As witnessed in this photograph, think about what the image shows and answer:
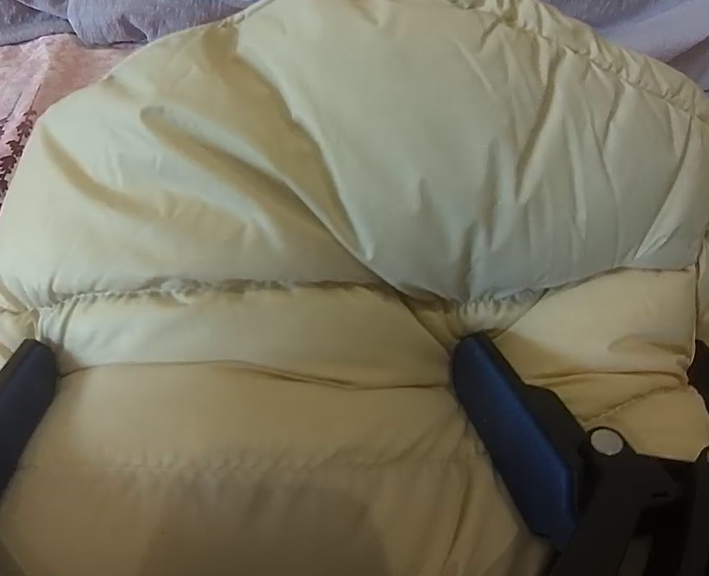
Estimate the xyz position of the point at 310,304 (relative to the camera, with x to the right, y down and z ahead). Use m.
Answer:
(-0.008, 0.003, 0.091)

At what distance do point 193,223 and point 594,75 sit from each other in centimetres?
8.9

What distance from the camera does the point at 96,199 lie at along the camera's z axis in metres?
0.08

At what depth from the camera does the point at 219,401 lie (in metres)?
0.09

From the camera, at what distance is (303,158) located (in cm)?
8.4

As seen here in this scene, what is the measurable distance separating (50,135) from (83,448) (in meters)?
0.07

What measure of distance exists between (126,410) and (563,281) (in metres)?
0.10

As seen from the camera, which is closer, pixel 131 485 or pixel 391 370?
pixel 131 485

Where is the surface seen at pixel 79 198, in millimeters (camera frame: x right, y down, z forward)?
(-55, -17, 84)

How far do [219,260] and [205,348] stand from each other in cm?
1.7

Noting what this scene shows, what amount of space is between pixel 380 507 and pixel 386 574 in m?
0.01

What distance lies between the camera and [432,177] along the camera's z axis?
86 millimetres

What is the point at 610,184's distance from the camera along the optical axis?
0.09m

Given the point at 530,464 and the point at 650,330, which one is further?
the point at 650,330

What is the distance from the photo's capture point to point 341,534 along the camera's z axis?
0.08 metres

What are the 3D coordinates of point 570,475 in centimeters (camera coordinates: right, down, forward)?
(3.8, 3.2, 7.1)

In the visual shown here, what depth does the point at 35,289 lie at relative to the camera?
0.09 m

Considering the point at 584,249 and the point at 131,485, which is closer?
the point at 131,485

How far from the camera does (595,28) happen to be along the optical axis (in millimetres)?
260

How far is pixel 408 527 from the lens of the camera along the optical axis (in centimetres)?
8.2
